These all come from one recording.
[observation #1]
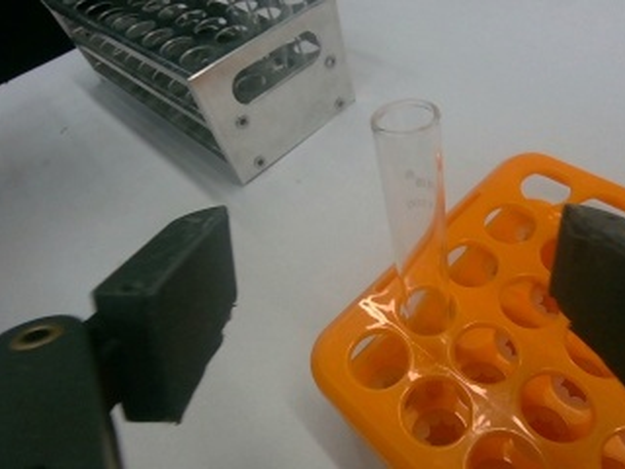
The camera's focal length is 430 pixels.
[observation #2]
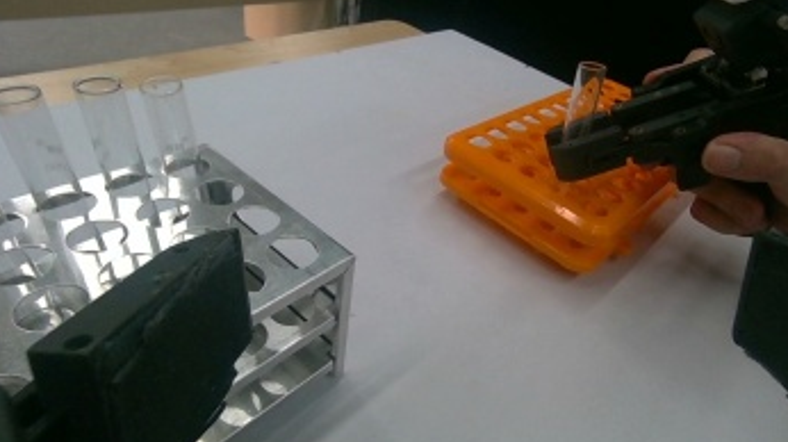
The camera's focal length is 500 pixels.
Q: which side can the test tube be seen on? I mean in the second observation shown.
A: left
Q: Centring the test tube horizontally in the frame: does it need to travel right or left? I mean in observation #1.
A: left
